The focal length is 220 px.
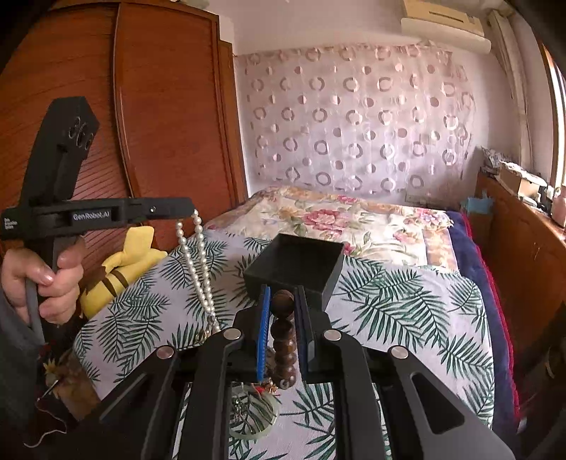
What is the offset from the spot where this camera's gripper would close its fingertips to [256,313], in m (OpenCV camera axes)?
(-0.013, -0.003, -0.035)

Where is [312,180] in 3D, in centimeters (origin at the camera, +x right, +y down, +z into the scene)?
(31.5, -59.4, 219.1)

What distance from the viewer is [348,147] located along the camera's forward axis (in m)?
1.864

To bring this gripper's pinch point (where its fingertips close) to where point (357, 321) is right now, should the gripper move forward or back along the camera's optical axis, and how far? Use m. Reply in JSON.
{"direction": "forward", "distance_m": 0.158}

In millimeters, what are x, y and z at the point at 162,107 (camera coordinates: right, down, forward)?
(-593, -647, 812)

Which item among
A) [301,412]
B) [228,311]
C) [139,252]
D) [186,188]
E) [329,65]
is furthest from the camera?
[329,65]

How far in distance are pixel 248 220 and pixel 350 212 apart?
60.0cm

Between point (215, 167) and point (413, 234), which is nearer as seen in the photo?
point (413, 234)

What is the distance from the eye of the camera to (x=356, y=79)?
148.9 centimetres

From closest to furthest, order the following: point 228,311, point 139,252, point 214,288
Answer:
1. point 228,311
2. point 214,288
3. point 139,252

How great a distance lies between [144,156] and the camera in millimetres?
809

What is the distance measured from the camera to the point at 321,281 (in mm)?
351

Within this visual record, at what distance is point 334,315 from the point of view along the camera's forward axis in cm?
30.2

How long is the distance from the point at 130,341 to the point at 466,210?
2.002 m

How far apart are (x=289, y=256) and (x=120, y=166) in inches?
33.99

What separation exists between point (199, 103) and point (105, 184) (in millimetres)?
702

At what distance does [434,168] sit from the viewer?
5.126 feet

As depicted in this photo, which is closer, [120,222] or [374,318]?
[120,222]

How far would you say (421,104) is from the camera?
134.3 cm

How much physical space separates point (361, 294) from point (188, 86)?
126.8 centimetres

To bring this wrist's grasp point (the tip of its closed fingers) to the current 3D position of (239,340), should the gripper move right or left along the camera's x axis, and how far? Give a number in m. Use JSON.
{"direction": "left", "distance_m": 0.017}

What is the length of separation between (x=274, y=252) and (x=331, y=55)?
206.1 cm

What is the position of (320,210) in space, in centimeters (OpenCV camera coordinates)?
(23.2, -16.8, 130.8)

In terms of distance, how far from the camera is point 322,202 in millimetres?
1392

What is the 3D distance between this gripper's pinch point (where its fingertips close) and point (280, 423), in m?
0.172

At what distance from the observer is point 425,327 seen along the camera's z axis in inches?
9.83
